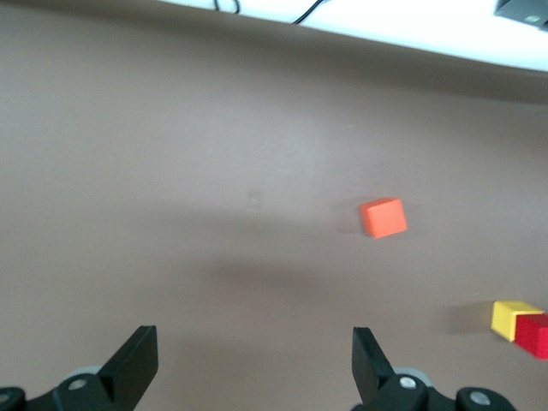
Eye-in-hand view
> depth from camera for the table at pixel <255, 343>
about 562 mm
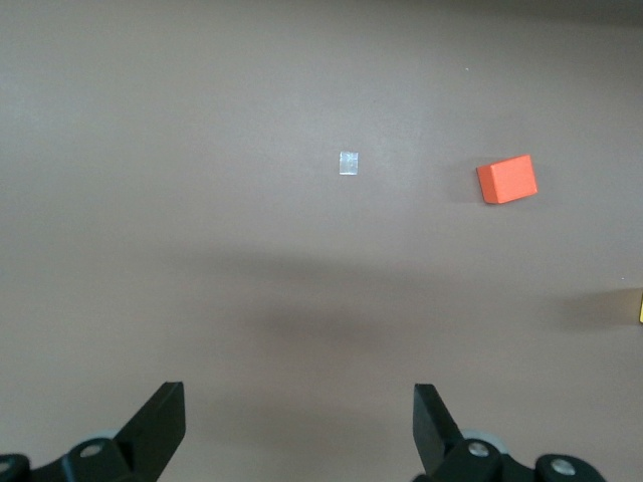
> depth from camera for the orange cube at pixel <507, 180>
about 476 mm
